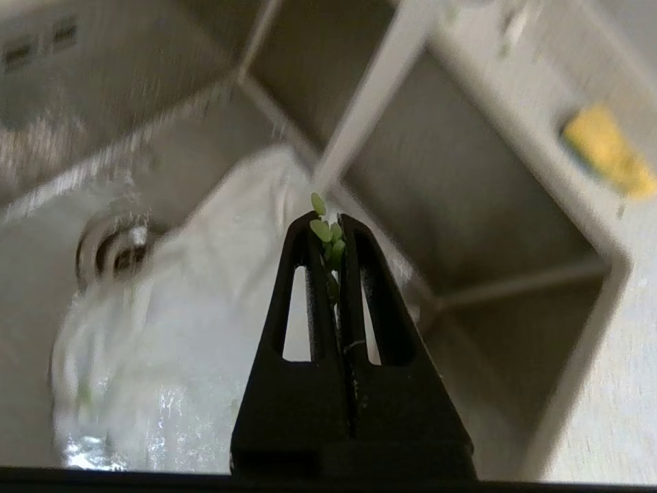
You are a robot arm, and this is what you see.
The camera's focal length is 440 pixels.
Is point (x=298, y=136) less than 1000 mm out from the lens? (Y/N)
Y

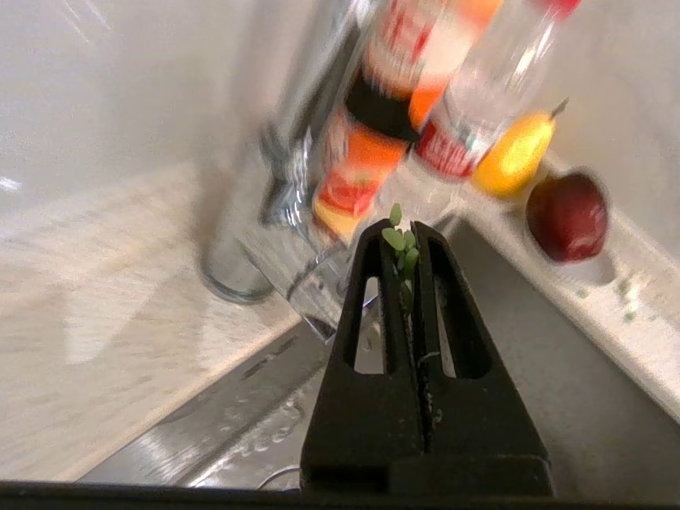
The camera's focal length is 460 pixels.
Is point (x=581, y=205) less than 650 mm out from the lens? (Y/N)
Y

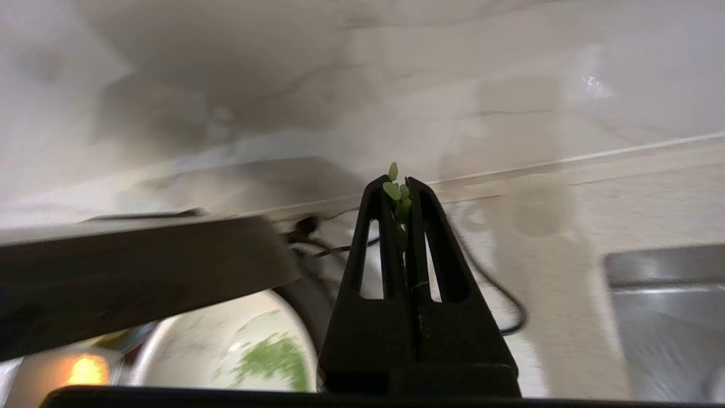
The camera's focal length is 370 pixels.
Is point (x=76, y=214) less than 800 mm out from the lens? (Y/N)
Y

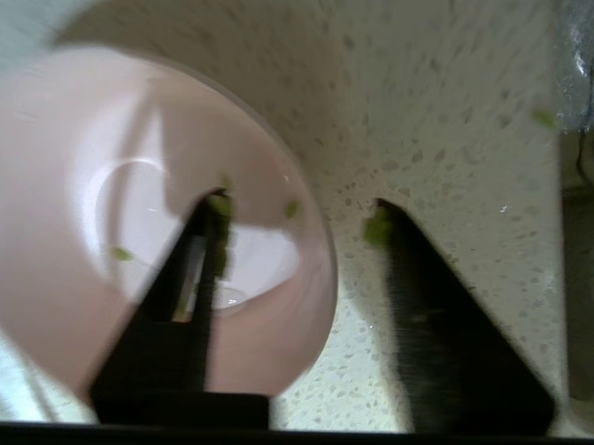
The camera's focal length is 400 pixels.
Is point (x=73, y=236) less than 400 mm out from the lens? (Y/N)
Y

